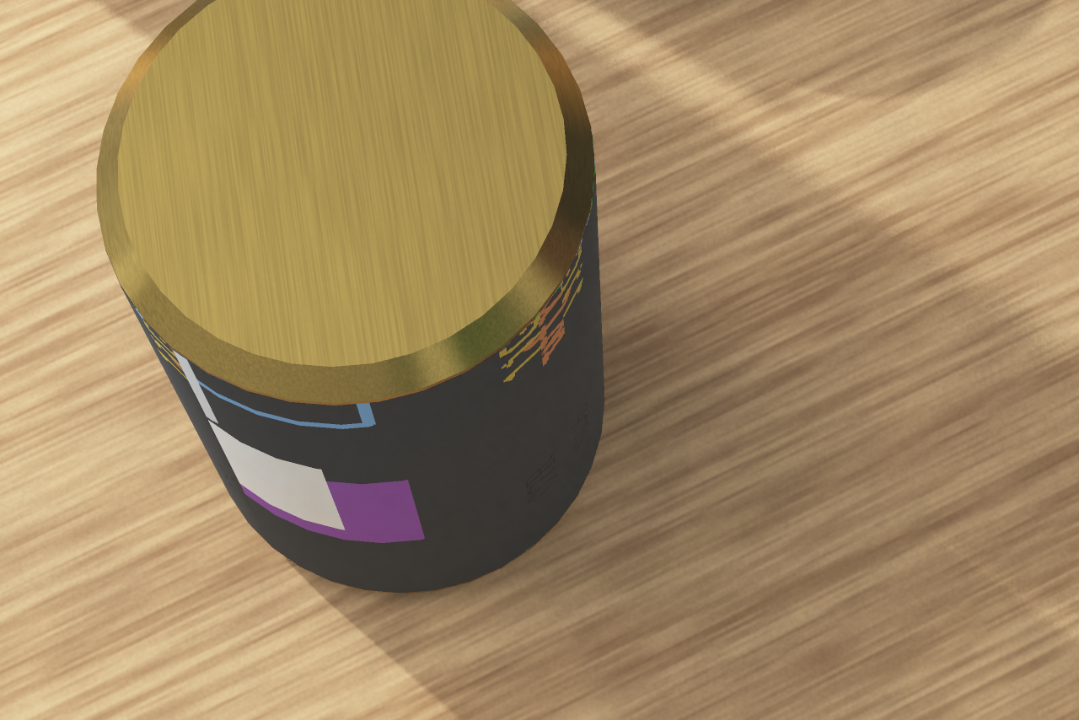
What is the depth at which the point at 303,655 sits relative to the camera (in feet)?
1.437

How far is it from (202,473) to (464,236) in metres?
0.124

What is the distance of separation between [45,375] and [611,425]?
0.109 meters

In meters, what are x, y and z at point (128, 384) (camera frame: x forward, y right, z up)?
(0.458, -0.078, -0.005)

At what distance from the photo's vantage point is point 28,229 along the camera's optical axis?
1.544 feet

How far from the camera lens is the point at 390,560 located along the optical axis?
16.39 inches

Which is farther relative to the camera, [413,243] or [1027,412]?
[1027,412]

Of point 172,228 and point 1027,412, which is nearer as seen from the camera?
point 172,228

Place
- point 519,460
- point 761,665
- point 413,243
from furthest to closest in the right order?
1. point 761,665
2. point 519,460
3. point 413,243

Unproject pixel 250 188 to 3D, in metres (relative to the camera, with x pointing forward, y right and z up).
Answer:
(0.350, -0.042, 0.025)

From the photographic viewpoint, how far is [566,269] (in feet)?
1.142

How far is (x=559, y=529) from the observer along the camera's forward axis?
0.445 metres

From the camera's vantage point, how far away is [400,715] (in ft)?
1.421

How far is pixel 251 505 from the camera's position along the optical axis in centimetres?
41.6

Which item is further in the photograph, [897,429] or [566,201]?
[897,429]

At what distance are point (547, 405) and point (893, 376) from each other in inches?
3.79

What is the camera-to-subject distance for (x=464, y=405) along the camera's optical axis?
0.355 m

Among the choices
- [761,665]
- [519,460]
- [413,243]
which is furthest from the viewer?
[761,665]

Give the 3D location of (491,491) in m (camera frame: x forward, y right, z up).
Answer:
(0.397, -0.008, -0.022)

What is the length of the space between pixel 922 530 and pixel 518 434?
0.319 ft

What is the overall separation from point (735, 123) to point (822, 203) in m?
0.024

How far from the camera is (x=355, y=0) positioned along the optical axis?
1.183 feet

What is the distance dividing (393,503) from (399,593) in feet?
0.174
